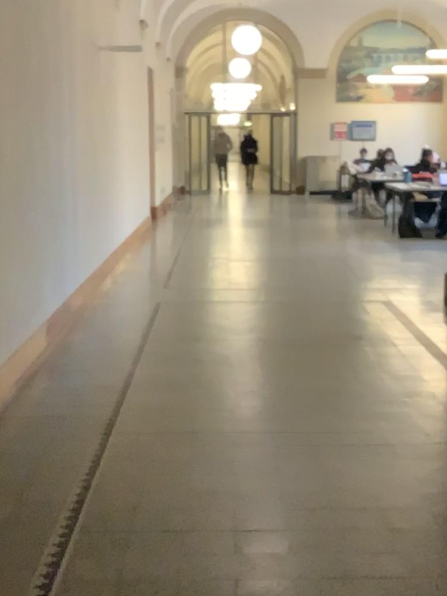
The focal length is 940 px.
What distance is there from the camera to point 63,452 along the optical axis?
4502 millimetres

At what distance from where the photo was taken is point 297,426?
4.82m

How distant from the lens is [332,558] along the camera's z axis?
3.39m

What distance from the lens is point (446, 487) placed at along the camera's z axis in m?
4.02

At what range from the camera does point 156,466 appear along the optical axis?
4.30 m
